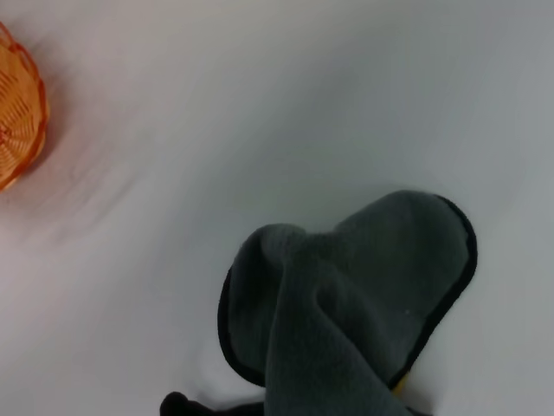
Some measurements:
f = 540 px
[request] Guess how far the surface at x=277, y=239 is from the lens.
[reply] roughly 0.29 meters
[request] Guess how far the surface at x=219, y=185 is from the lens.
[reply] roughly 0.36 meters
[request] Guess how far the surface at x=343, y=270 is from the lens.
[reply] roughly 0.26 meters
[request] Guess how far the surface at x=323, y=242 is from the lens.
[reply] roughly 0.26 meters
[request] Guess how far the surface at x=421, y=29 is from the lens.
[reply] roughly 0.36 meters
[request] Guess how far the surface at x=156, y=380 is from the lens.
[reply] roughly 0.36 meters
